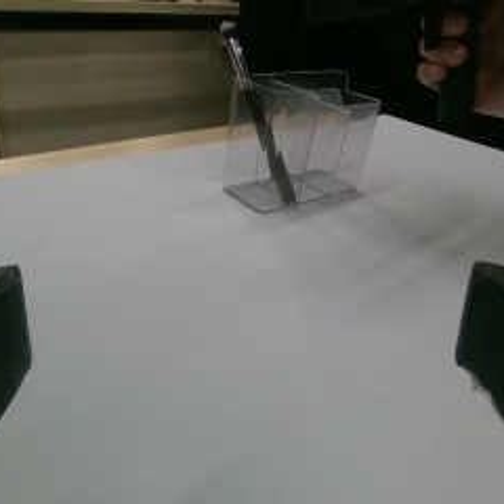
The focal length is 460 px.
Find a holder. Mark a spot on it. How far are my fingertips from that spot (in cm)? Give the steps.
Where the fingertips would meet: at (236, 283), depth ≈ 11.4 cm
Holder: at (320, 116), depth ≈ 36.3 cm
Ahead = object depth - fingertip depth = 36.3 - 11.4 = 24.9 cm
Right of the fingertips ≈ 8.8 cm
Down from the fingertips ≈ -11.6 cm
Straight-line distance = √(ahead² + right² + down²) = √(24.9² + 8.8² + (-11.6)²) = 28.8 cm
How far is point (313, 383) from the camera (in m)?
0.228
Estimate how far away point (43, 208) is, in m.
0.363
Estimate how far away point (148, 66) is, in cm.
160.7
